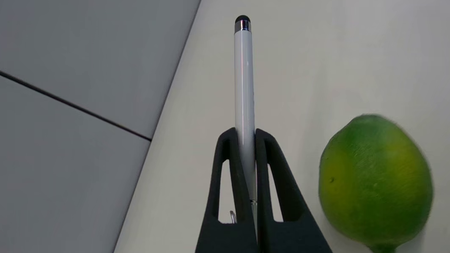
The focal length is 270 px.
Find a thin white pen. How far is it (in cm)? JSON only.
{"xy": [245, 91], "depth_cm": 12.1}
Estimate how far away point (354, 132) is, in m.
0.168
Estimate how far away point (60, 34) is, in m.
0.223
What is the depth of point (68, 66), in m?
0.233
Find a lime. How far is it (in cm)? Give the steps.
Position in the image: (375, 183)
Opposite edges: (332, 224), (418, 146)
Size in the image = sqrt((418 - 332)**2 + (224 - 146)**2) = 116 px
Real size ~ 6.9 cm
Depth = focal length * real size / size in the image = 270 * 6.9 / 116 = 16.1 cm
